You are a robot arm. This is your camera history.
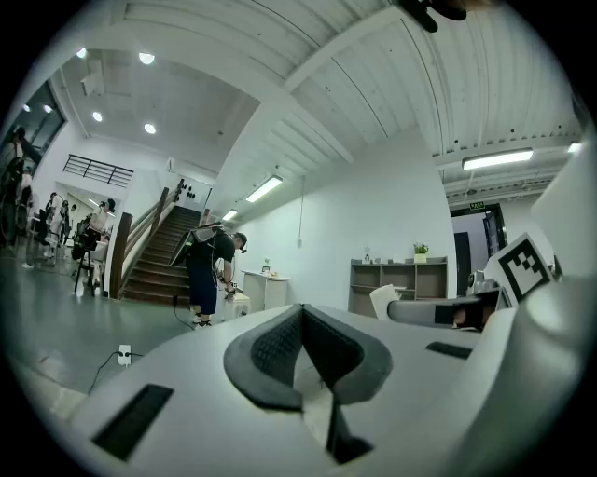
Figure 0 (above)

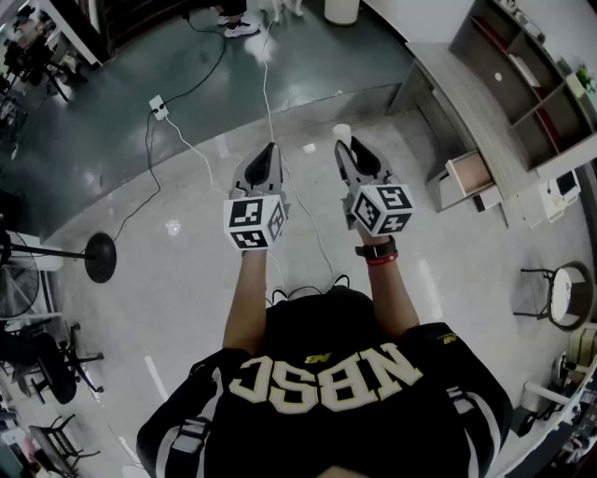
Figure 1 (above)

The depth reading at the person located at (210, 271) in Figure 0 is 4 feet.
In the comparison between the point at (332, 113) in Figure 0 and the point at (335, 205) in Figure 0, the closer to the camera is the point at (332, 113) in Figure 0.
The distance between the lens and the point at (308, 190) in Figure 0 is 7 feet.
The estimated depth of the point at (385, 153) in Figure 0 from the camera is 4 feet.
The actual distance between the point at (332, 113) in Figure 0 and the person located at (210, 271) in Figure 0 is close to 7 feet.
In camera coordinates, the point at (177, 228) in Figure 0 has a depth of 11 feet.
